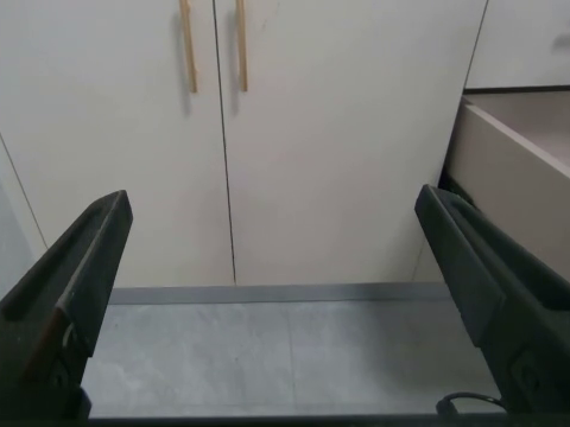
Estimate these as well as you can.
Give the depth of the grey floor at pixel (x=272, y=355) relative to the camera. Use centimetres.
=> It's about 87.4 centimetres away.
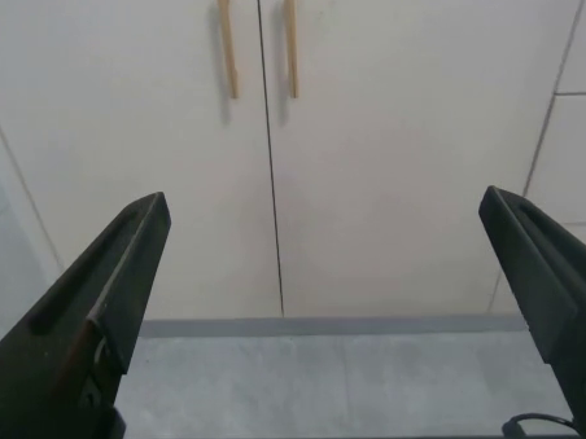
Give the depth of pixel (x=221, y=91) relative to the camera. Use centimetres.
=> It's about 57.5 centimetres away.
